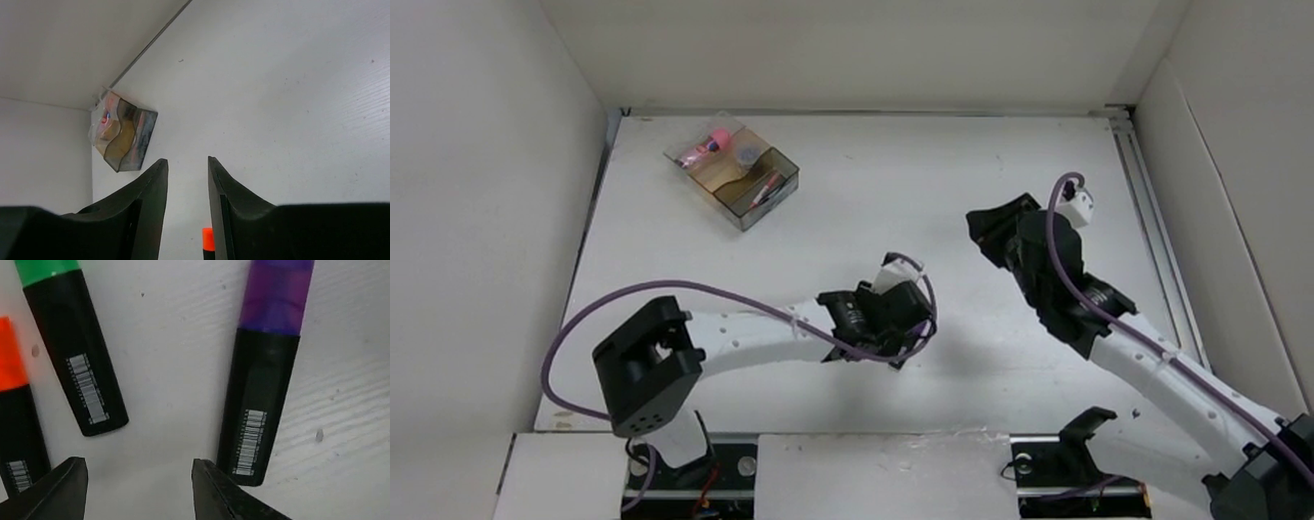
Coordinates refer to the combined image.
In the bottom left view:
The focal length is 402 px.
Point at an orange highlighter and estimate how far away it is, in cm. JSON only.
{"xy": [2, 401], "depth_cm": 18.5}
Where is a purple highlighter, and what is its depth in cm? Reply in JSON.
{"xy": [267, 366], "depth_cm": 17.4}
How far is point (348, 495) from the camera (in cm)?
20.3
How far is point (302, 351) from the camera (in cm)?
18.5
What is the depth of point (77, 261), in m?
0.173
